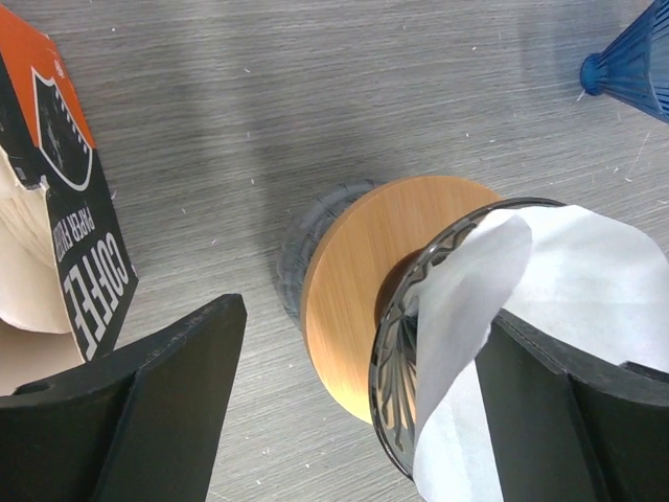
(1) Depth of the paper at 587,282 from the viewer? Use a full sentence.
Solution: The range from the camera to the paper at 587,282 is 142 mm.
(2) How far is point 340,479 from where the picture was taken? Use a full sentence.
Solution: Point 340,479 sits 331 mm from the camera.
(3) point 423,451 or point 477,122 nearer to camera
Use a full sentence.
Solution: Weighing point 423,451 against point 477,122 for camera distance, the nearer is point 423,451.
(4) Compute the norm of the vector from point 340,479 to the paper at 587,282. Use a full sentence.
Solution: The segment joining point 340,479 and the paper at 587,282 has a length of 258 mm.
